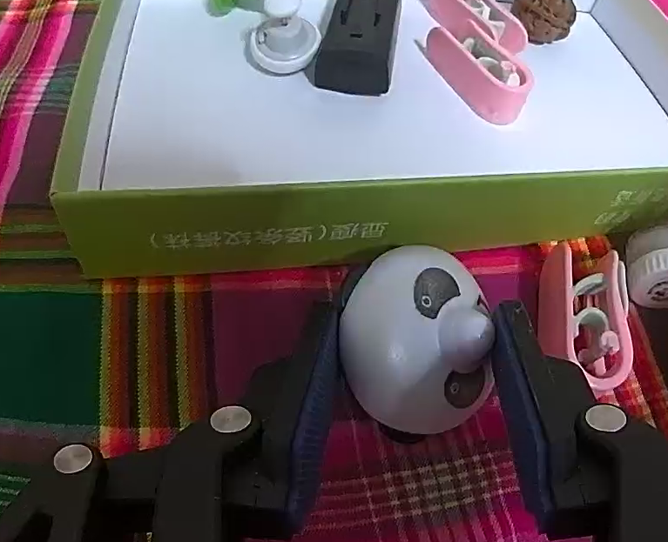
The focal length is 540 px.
What's the z-distance of the white panda-face dome seen at (416, 355) from the camera?
1) 181 mm
2) 68 mm
3) 111 mm
4) 295 mm
3) 111 mm
Checking: how far is the green-and-white box seen at (329, 216) from my camera right now?
1) 38 mm
2) 56 mm
3) 127 mm
4) 84 mm
3) 127 mm
So how far away from us is the black case seen at (360, 33) in this picture?
1) 527 mm
2) 924 mm
3) 172 mm
4) 301 mm
3) 172 mm
What depth would a depth sensor at the camera report for the white jar seen at (664, 277)?
1) 281 mm
2) 137 mm
2) 137 mm
